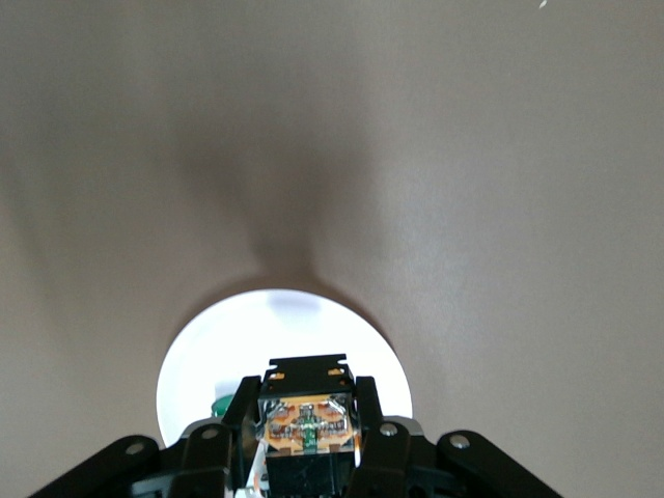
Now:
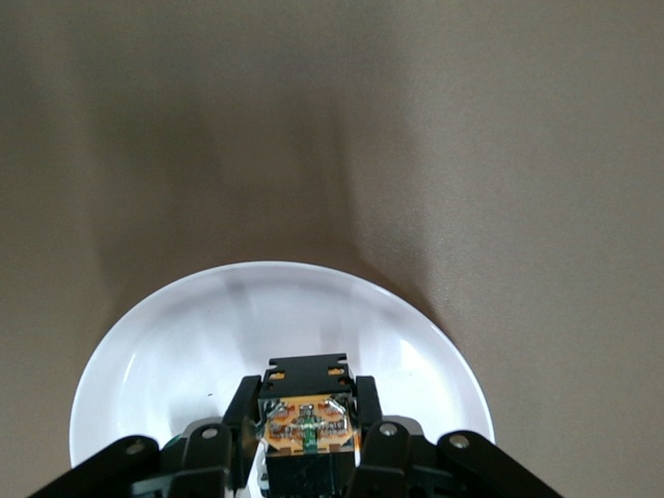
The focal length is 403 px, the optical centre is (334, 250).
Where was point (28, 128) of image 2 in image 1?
[129, 218]
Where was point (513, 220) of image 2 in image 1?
[415, 260]
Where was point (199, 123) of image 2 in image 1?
[228, 212]
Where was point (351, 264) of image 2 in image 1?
[320, 290]
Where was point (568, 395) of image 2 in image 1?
[461, 367]
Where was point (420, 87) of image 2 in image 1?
[354, 187]
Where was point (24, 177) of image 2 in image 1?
[126, 246]
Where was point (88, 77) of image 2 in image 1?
[164, 188]
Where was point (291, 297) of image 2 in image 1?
[285, 311]
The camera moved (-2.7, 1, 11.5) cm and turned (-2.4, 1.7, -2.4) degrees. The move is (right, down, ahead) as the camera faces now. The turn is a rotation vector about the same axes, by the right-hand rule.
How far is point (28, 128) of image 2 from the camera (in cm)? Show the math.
In image 1: (129, 218)
Lens distortion: small
Without the rotation = (129, 218) rotated by (2.4, -1.7, 2.4) degrees = (115, 191)
Shift in x = 115 - 28 = 87 px
Pixels from centre = 115 - 334 = -219 px
Depth = (focal length * move right - pixels from centre * move ahead) / shift = (403 * (-2.7) - (-219) * 11.5) / 87 = (-1088.1 - (-2518.5)) / 87 = 1430.4 / 87 = 16.4 cm
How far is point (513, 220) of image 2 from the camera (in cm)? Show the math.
In image 1: (415, 260)
Lens distortion: small
Without the rotation = (415, 260) rotated by (2.4, -1.7, 2.4) degrees = (402, 246)
Shift in x = 402 - 513 = -111 px
Pixels from centre = 402 - 334 = 68 px
Depth = (focal length * move right - pixels from centre * move ahead) / shift = (403 * (-2.7) - 68 * 11.5) / (-111) = (-1088.1 - 782) / (-111) = -1870.1 / (-111) = 16.8 cm
